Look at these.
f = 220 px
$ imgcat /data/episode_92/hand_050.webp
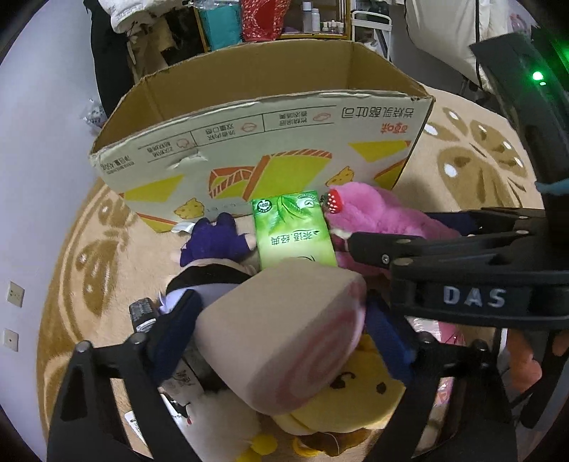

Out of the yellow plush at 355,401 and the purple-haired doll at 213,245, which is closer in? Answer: The yellow plush
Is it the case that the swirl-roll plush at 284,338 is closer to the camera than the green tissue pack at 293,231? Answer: Yep
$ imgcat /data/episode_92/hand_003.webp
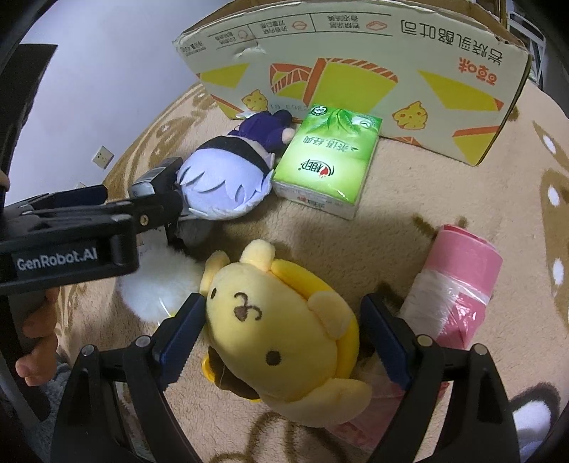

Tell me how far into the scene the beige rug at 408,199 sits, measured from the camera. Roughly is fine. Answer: About 13 centimeters
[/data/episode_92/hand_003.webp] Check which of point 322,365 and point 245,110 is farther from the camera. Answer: Point 245,110
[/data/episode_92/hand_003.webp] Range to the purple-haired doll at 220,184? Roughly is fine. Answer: About 12 centimeters
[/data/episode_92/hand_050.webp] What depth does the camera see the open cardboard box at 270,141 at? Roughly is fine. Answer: About 13 centimeters
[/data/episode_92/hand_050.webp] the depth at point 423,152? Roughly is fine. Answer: About 23 centimeters
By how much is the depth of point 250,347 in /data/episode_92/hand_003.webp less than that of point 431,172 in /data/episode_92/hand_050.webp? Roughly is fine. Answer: 13 centimeters
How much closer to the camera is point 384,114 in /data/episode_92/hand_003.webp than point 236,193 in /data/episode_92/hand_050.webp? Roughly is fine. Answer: 4 centimeters
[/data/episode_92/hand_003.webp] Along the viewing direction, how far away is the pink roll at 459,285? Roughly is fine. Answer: About 8 centimeters
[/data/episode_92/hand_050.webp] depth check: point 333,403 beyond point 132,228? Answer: Nope
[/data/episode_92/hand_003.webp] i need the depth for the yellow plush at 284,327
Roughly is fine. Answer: About 8 centimeters
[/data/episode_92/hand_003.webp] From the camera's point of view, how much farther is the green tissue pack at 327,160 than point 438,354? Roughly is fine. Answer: About 6 centimeters
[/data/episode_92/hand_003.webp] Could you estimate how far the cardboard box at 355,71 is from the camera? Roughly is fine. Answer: About 10 centimeters
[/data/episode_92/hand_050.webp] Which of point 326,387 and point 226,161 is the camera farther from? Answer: Point 226,161
